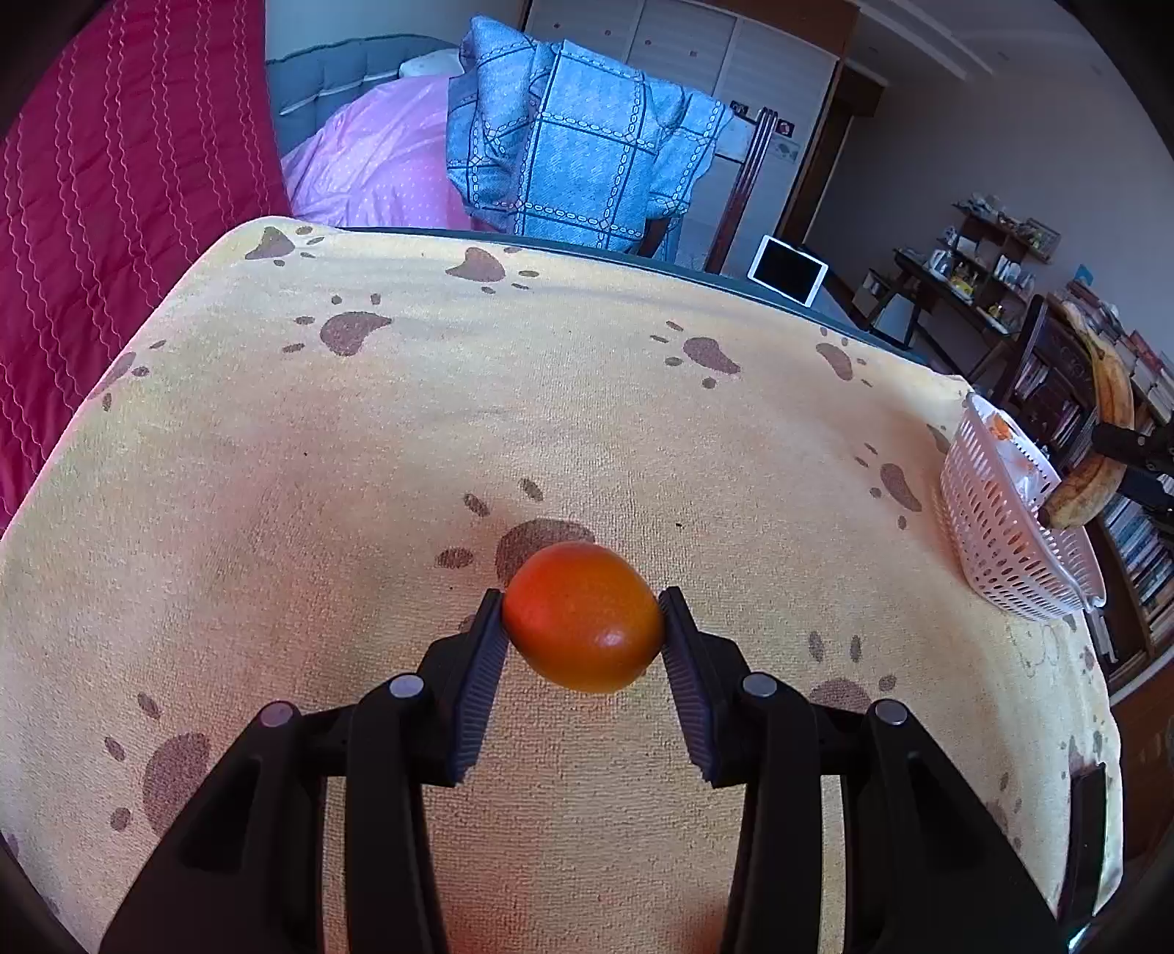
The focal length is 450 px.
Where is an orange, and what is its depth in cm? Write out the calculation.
Pixel: (580, 614)
Edges: (526, 561), (639, 674)
Size in pixels = √((639 - 526)² + (674 - 561)²) = 160 px
Physical size ≈ 3.8 cm
Depth = focal length · physical size / size in pixels = 450 · 3.8 / 160 = 10.7 cm
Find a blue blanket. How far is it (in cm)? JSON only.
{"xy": [564, 144], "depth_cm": 44.0}
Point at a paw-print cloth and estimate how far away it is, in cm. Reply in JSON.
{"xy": [340, 435], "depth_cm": 17.7}
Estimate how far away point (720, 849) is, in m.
0.109
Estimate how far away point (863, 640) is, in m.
0.174
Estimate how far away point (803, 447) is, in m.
0.254
